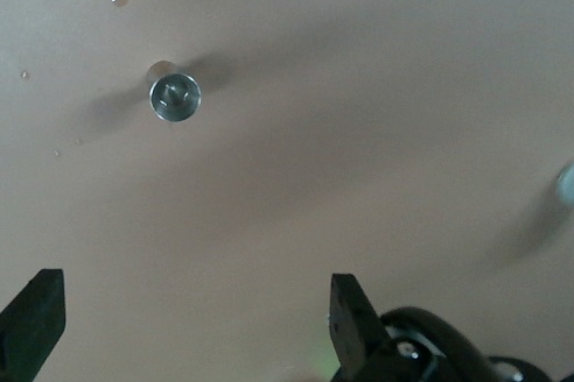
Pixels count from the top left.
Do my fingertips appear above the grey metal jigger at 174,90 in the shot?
No.

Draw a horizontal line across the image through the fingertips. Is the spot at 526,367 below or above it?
Below.

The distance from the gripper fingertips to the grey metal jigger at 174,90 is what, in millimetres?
283 millimetres.

